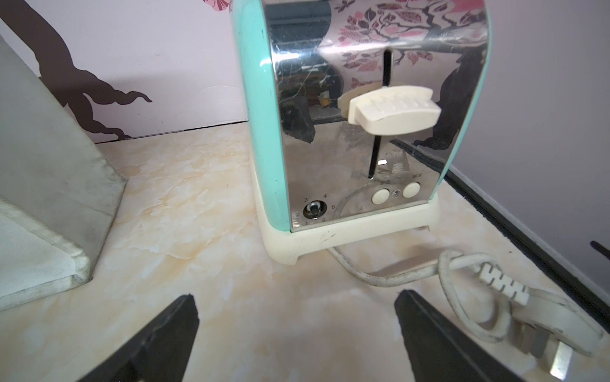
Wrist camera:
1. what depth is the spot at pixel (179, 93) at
0.427 metres.
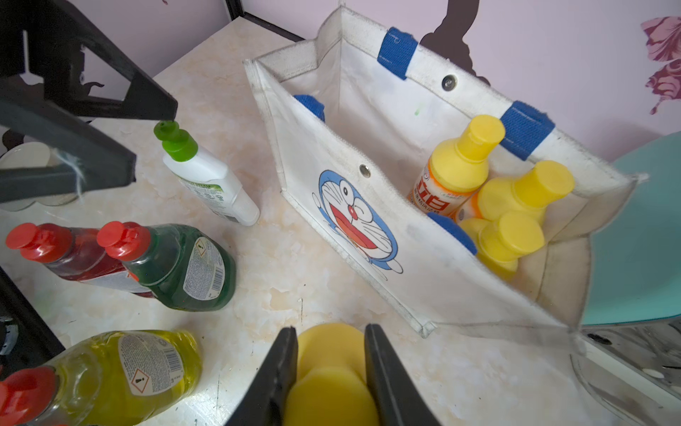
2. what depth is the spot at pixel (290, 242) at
0.403 metres.
